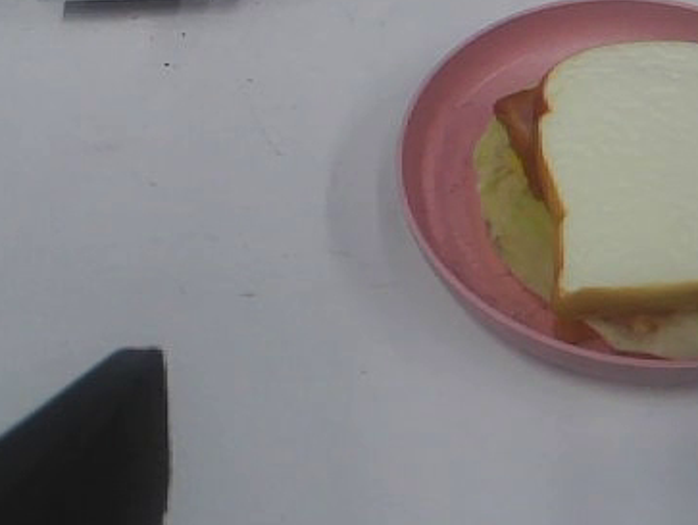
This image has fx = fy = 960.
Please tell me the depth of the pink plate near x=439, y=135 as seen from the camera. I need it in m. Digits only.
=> 0.453
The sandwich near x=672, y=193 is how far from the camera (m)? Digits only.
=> 0.373
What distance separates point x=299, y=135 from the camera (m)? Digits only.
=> 0.477
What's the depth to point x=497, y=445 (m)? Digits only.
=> 0.377
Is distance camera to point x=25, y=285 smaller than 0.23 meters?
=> No.
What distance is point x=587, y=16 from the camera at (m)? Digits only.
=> 0.468
